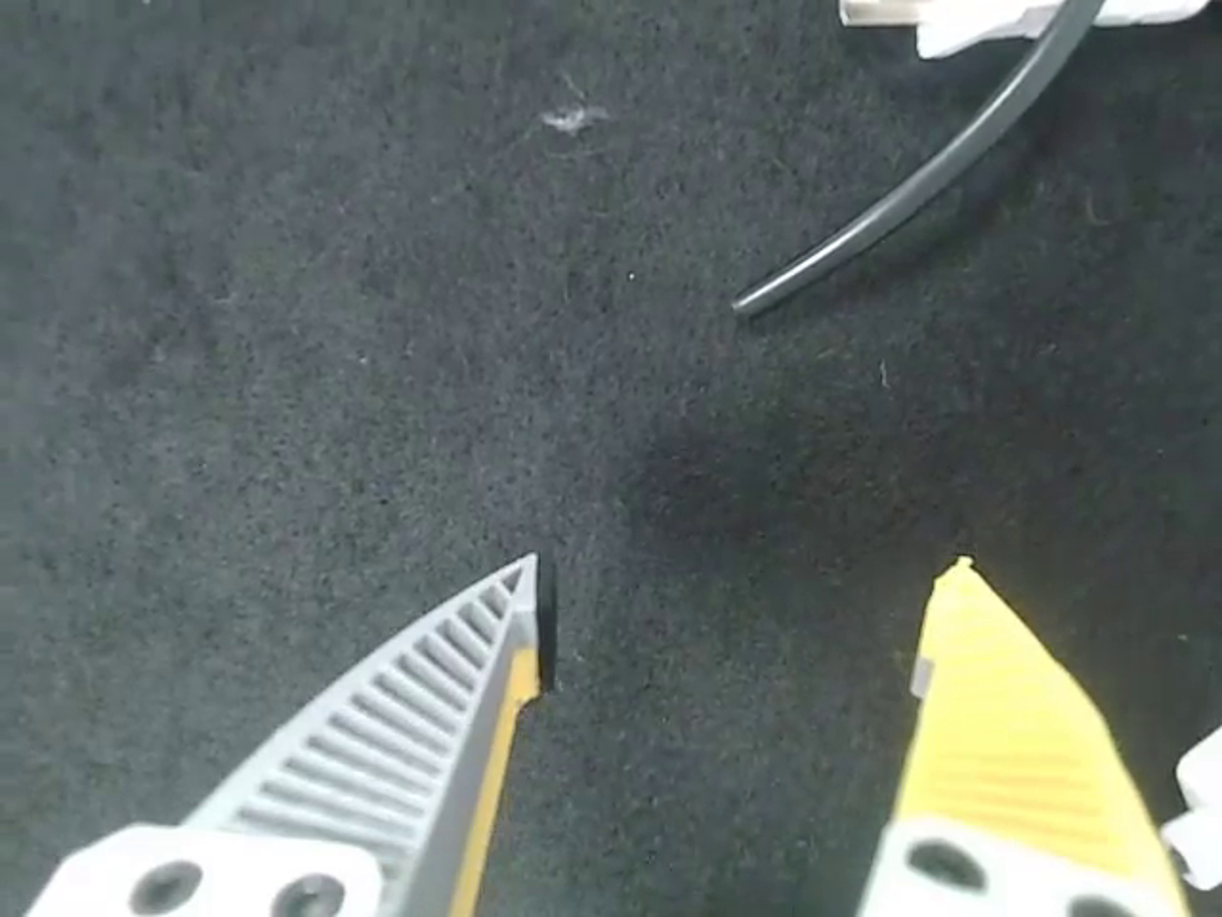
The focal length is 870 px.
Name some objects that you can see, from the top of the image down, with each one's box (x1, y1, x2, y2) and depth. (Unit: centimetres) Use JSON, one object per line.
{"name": "black tube", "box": [731, 0, 1106, 317], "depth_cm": 11.8}
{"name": "white plastic part", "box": [185, 556, 538, 917], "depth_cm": 8.7}
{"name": "white plastic part", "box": [1161, 728, 1222, 890], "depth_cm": 14.9}
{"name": "white plastic part", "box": [27, 825, 382, 917], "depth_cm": 7.0}

